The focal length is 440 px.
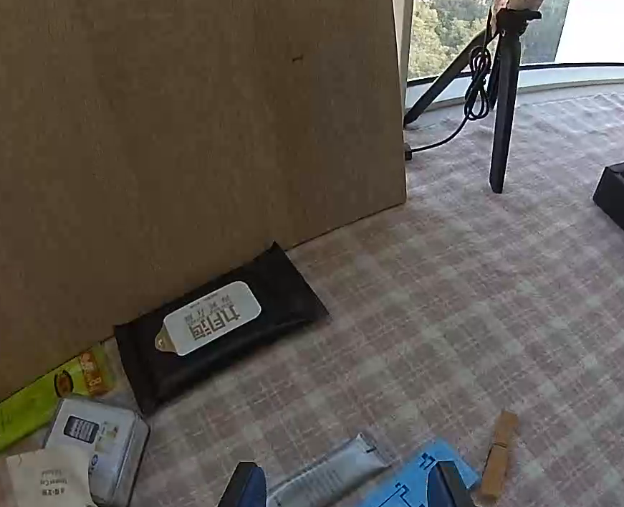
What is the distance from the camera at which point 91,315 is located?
268mm

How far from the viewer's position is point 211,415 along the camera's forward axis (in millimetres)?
242

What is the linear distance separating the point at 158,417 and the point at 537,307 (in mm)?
264

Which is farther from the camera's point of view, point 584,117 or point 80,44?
point 584,117

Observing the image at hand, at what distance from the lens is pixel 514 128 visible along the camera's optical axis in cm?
44.7

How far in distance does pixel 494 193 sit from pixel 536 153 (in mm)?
101

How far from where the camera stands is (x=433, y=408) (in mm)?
236

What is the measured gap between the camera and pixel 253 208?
0.295 meters

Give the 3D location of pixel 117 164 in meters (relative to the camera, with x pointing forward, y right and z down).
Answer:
(0.237, -0.112, -0.056)

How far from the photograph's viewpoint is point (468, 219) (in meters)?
0.343

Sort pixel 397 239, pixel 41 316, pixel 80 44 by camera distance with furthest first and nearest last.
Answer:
pixel 397 239 → pixel 41 316 → pixel 80 44

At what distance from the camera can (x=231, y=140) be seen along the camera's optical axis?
0.873 feet

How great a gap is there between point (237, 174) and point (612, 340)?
0.282 metres

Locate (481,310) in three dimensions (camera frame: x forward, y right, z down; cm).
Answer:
(28.2, 11.5, 3.5)

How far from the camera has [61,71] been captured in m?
0.195

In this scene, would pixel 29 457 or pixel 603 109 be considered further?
pixel 603 109

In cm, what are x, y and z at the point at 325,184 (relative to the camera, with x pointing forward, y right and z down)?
(31.4, 0.9, -5.0)

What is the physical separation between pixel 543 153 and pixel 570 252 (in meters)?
0.150

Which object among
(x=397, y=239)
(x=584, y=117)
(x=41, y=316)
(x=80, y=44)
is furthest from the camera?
(x=584, y=117)

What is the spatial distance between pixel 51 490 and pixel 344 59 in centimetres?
31.2

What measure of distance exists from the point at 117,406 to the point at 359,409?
0.500ft

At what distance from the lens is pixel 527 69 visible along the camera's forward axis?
52.9cm
